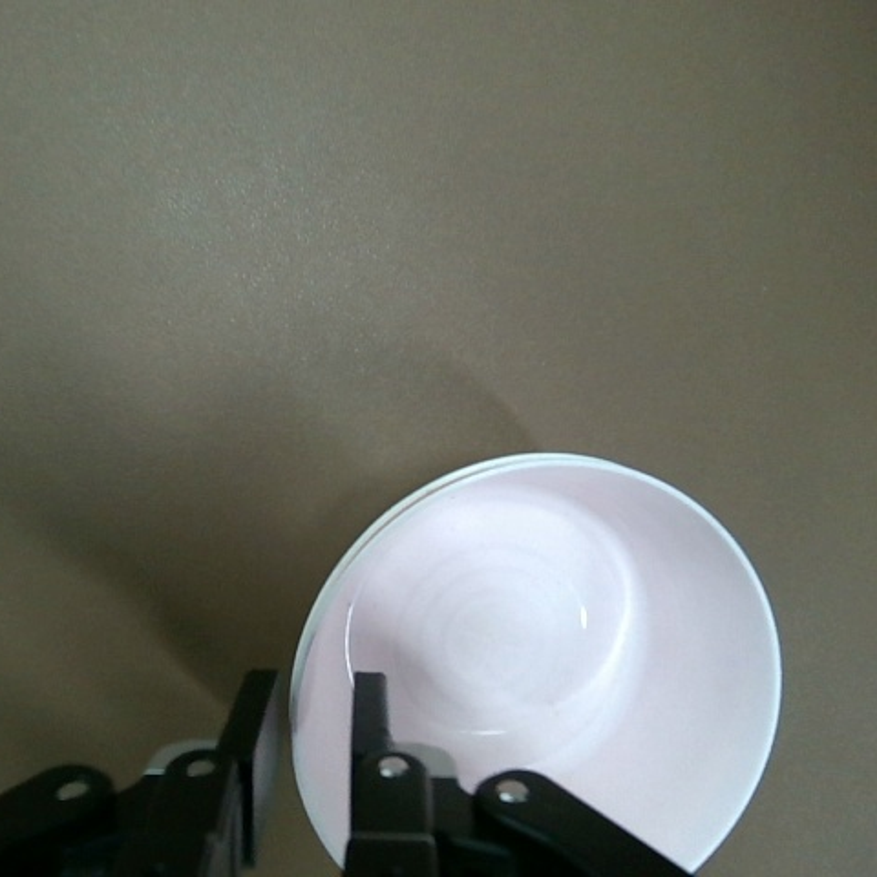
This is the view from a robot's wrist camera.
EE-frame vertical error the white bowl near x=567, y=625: up 0.009 m
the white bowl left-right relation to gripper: right
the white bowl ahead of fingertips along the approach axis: 0.035 m
